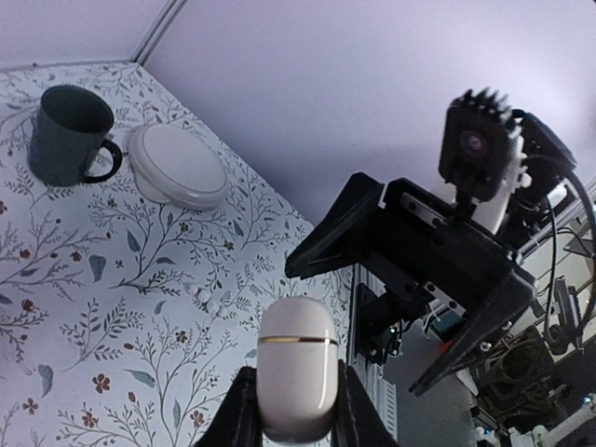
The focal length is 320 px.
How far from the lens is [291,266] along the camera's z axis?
0.166m

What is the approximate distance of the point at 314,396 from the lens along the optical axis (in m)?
0.071

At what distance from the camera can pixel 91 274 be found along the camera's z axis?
0.890 feet

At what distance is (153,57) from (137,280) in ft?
2.011

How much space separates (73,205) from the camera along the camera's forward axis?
0.981ft

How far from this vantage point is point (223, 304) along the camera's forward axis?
37.6cm

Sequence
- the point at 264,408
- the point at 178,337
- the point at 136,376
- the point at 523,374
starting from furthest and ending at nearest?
the point at 523,374
the point at 178,337
the point at 136,376
the point at 264,408

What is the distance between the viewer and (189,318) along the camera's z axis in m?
0.327

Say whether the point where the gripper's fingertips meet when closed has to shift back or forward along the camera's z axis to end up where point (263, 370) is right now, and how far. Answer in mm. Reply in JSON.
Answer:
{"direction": "back", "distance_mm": 20}

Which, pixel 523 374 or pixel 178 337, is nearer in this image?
pixel 178 337

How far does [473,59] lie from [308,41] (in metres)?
0.352

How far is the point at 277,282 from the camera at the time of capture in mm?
487

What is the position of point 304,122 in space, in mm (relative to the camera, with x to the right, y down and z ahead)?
(21, -210, 668)

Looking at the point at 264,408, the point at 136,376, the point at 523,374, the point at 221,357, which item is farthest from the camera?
the point at 523,374

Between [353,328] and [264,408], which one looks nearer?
[264,408]

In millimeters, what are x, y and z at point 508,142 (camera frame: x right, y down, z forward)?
(93, -33, 114)

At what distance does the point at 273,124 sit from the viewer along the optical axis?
0.681 meters

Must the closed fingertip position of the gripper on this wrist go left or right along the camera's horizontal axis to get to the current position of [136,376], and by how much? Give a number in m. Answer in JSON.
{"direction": "left", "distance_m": 0.144}

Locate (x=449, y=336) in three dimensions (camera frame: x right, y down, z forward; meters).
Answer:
(0.457, 0.348, 0.824)

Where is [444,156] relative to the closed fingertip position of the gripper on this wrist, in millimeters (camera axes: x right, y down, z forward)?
(77, -84, 56)

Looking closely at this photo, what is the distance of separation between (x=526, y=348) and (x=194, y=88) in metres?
2.892

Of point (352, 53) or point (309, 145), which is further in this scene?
point (309, 145)

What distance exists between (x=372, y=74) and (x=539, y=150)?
0.494 meters

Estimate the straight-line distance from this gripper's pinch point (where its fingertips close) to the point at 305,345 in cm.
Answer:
2.7

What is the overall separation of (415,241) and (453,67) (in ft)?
1.794

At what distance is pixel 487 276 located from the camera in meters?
0.158

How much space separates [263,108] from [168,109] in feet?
0.679
